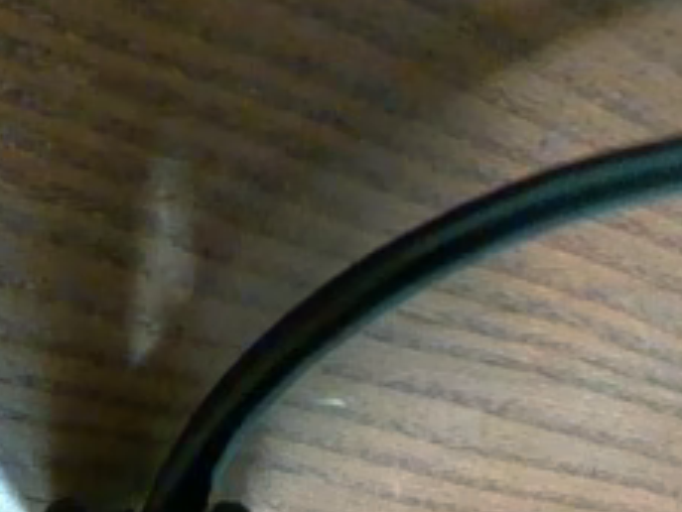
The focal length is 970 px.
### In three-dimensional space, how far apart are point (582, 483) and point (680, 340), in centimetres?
2.2 centimetres

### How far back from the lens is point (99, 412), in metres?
0.088 metres

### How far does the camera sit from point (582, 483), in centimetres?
12.1 centimetres

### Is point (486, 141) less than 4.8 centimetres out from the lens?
no

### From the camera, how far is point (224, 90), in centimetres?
7.4 centimetres

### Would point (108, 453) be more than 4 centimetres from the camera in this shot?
yes

